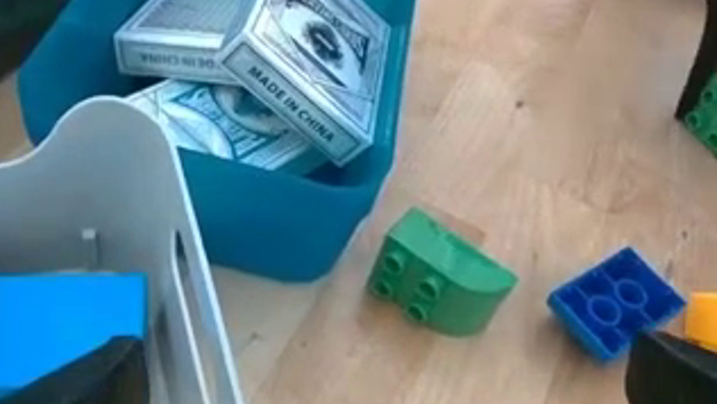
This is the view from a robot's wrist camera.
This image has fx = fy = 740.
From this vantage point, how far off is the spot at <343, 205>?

Its depth is about 242 mm.

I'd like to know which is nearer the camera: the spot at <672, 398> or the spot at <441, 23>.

The spot at <672, 398> is in front.

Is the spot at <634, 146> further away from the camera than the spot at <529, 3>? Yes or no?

no

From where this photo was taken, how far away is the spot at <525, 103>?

It's 390 mm away.

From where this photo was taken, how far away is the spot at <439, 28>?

Approximately 416 mm.

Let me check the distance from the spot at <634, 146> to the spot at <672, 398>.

310 mm or so.

